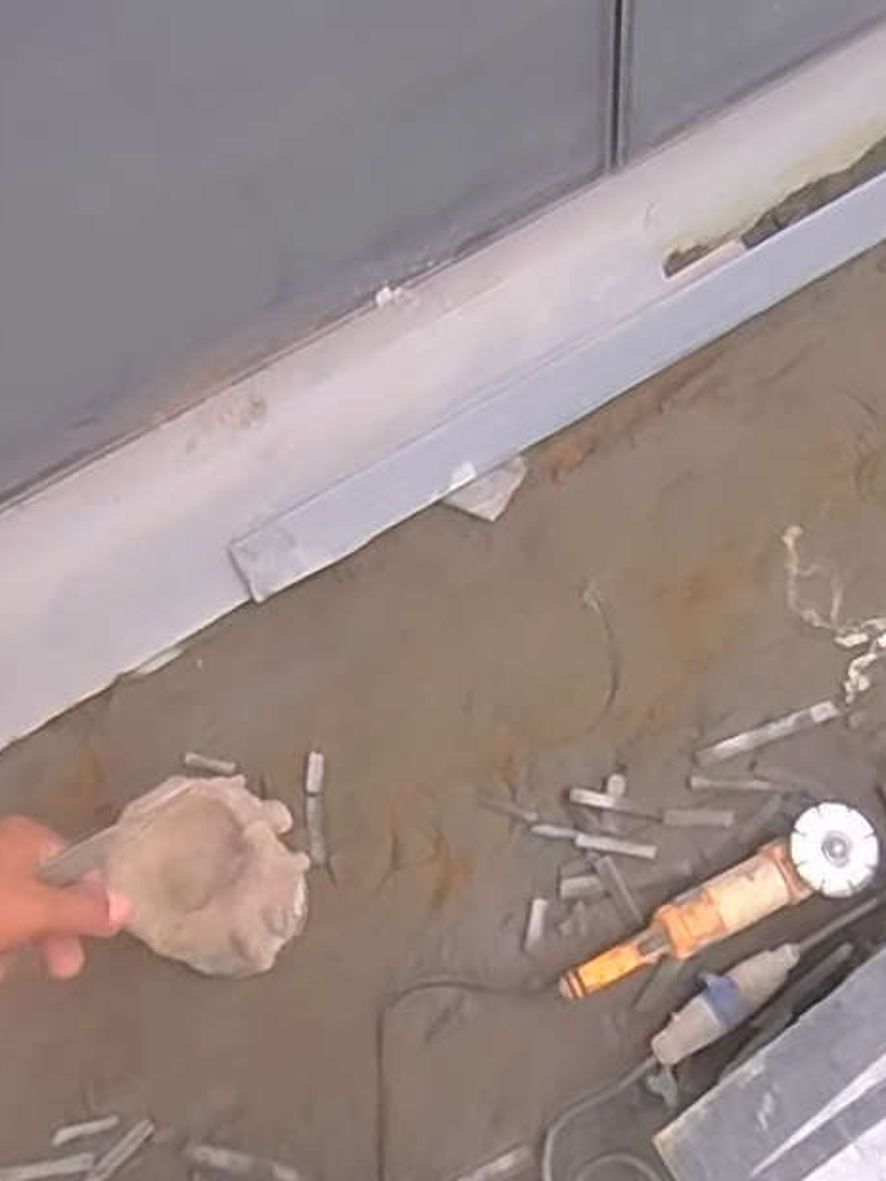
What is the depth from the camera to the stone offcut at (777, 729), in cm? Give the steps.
Opposite edges: (697, 761), (837, 707)
Physical size across the line of sight ~ 19.2 cm
Apparent size = sqrt((837 - 697)**2 + (761 - 707)**2) = 150 px
Focal length ~ 1110 px
Depth = focal length * physical size / apparent size = 1110 * 19.2 / 150 = 142.1 cm
